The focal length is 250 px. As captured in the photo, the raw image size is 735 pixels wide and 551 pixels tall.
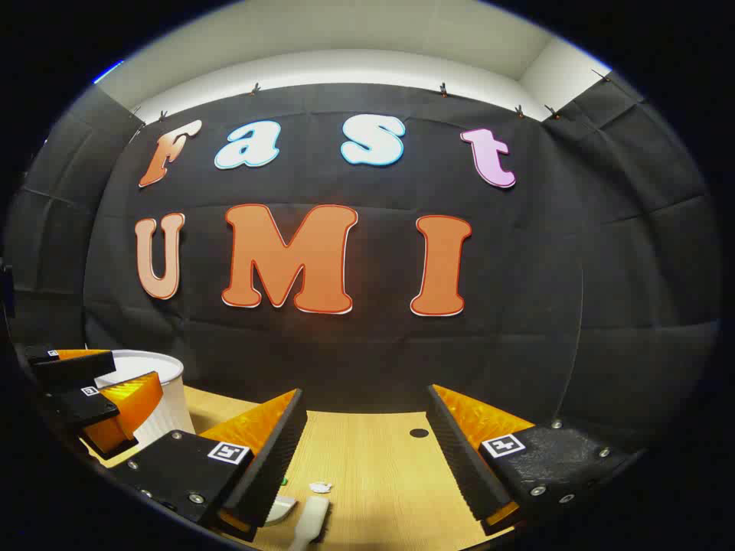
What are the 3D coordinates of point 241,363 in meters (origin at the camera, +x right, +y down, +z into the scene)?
(-0.336, 0.260, 0.576)

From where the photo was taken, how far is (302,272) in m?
0.574

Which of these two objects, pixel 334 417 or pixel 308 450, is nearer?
pixel 308 450

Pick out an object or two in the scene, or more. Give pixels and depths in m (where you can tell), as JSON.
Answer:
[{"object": "broom", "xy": [311, 519]}, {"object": "desktop", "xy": [370, 458], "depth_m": 0.390}]

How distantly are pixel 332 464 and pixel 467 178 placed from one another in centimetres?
82.4

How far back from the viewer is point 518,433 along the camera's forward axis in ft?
0.208

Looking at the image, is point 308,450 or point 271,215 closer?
point 308,450

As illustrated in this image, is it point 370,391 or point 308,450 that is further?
point 370,391

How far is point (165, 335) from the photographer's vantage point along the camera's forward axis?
1.849 feet

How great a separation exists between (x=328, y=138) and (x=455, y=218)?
0.407m

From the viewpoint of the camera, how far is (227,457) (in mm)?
51

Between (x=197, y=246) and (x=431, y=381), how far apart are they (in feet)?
2.478

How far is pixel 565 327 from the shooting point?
589mm

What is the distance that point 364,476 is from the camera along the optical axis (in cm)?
32.6

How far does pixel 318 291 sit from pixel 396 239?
8.92 inches

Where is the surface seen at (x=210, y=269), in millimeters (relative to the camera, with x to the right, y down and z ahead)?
(-412, -28, 575)

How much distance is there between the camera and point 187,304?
22.56 inches

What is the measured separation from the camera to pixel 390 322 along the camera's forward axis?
0.584m
